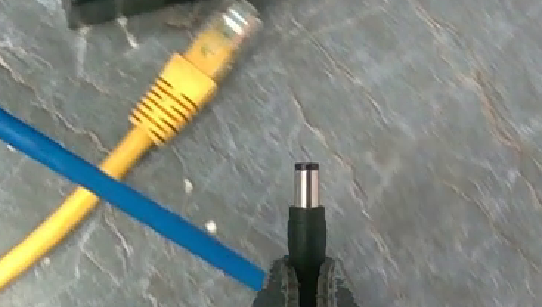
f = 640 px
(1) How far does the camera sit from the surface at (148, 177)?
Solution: Roughly 17.7 cm from the viewpoint.
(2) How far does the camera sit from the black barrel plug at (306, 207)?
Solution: Roughly 13.3 cm from the viewpoint.
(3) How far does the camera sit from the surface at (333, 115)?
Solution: Roughly 19.3 cm from the viewpoint.
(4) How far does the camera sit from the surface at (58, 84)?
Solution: Roughly 17.0 cm from the viewpoint.
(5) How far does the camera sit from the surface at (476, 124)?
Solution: Roughly 20.8 cm from the viewpoint.
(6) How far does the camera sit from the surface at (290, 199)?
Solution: Roughly 18.9 cm from the viewpoint.
